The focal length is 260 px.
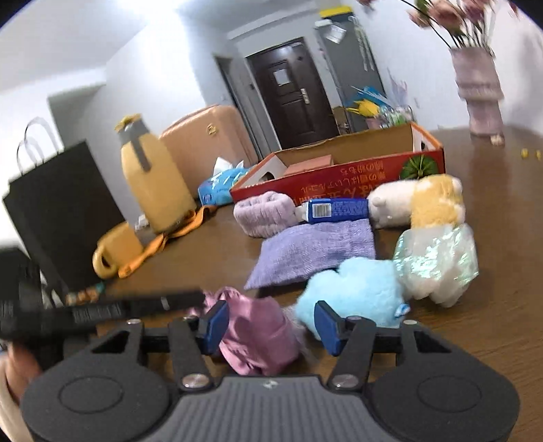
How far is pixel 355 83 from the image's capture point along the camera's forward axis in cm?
261.4

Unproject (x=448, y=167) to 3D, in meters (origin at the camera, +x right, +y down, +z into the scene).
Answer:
(0.315, -0.104, 0.371)

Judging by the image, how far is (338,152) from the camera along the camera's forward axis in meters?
0.54

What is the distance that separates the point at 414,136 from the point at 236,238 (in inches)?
15.79

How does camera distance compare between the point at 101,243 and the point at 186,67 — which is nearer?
the point at 101,243

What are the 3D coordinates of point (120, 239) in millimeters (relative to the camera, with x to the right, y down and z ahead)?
(-332, 34, 490)

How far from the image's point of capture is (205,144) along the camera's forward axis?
662 mm

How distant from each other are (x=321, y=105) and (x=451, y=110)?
373.7 cm

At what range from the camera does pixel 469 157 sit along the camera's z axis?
0.38 m

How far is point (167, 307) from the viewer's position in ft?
0.54

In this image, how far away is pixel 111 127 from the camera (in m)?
3.05

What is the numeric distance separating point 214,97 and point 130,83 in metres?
1.23

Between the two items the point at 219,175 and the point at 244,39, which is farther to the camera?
the point at 244,39

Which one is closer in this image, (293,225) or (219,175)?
(293,225)

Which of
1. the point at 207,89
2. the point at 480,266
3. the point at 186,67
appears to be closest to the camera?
the point at 480,266

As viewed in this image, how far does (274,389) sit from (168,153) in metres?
0.66

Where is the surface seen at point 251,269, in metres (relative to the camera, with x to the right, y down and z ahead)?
(-0.025, 0.061, 0.316)

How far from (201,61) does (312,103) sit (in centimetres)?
235.3

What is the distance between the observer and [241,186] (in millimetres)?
432

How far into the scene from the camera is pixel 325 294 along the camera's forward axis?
18.4 centimetres

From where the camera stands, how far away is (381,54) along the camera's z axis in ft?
6.49

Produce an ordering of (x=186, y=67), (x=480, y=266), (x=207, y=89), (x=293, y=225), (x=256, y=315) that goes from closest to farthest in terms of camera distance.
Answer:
(x=256, y=315), (x=480, y=266), (x=293, y=225), (x=186, y=67), (x=207, y=89)

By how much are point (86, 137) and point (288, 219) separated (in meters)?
4.41
